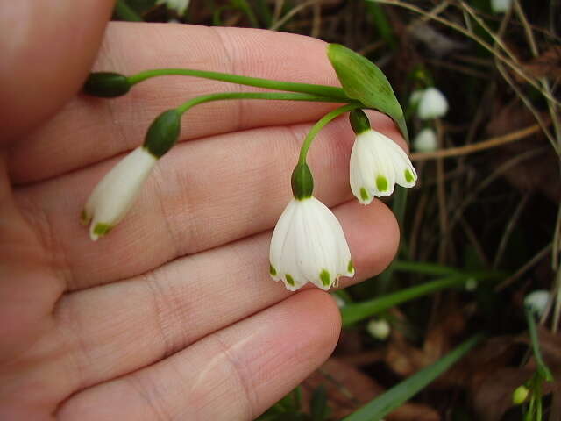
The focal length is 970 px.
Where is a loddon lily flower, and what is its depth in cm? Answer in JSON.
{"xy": [130, 177], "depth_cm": 20.2}
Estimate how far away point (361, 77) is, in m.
0.210
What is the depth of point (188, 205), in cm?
22.9
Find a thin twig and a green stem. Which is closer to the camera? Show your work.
Thin twig: at (479, 145), depth ~ 27.9 cm
Green stem: at (246, 81), depth ~ 20.7 cm
Compare the depths: 20.7 < 27.9
Answer: green stem
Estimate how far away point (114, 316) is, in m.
0.225
